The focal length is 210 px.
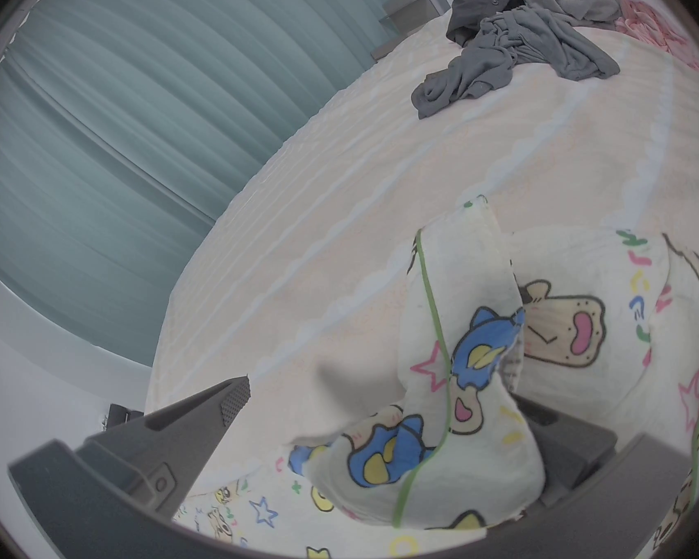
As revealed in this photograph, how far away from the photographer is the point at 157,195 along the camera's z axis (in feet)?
2.709

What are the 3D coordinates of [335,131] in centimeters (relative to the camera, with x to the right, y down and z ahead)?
(-2.6, -28.6, 35.8)

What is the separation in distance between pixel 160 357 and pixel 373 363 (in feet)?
2.250

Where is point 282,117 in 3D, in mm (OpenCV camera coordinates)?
(-335, -819, 876)

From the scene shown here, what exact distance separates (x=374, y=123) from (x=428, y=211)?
0.729 feet

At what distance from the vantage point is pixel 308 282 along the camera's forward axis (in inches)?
7.06

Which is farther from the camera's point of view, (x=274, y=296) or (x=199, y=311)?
(x=199, y=311)

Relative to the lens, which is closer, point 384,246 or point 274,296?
point 384,246

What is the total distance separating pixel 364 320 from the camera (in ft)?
0.413

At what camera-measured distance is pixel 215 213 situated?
103.0cm

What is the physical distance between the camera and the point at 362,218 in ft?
0.573

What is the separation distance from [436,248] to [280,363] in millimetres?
137

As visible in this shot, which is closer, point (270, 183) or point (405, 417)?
point (405, 417)

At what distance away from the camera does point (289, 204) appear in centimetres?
30.5

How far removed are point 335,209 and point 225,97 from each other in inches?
43.13

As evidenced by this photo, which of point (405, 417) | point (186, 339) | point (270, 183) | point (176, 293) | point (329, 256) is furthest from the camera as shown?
point (176, 293)

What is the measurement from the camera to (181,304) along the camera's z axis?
53.5 centimetres

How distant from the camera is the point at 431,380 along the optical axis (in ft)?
0.274

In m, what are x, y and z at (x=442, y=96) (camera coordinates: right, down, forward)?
(0.102, -0.195, 0.171)

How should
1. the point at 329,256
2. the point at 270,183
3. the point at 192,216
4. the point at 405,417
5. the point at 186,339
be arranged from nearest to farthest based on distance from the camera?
1. the point at 405,417
2. the point at 329,256
3. the point at 186,339
4. the point at 270,183
5. the point at 192,216

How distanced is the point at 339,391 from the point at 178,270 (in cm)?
148.4

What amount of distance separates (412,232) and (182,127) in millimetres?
1237

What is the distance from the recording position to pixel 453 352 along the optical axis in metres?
0.081
